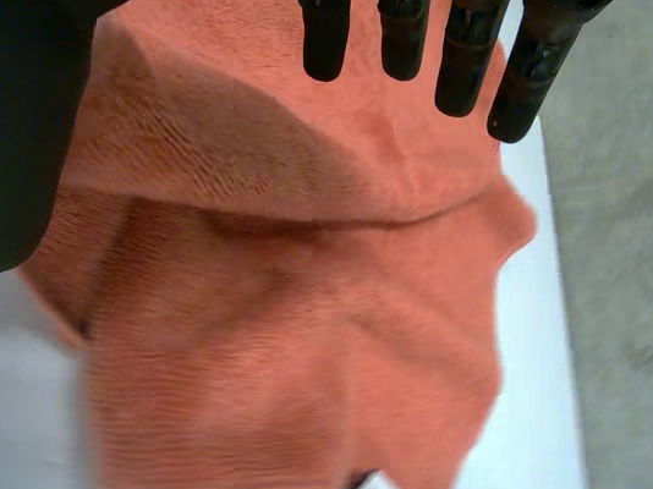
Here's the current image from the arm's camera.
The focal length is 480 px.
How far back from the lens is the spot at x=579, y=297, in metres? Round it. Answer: Roughly 0.58 metres from the viewpoint.
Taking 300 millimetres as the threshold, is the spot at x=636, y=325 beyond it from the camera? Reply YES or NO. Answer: YES
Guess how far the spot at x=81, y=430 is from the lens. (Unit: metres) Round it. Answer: It's 0.15 metres away.
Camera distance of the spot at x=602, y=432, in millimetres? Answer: Maybe 527 millimetres.
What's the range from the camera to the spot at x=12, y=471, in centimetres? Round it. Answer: I'd estimate 13 centimetres.
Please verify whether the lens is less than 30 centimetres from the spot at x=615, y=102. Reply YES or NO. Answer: NO
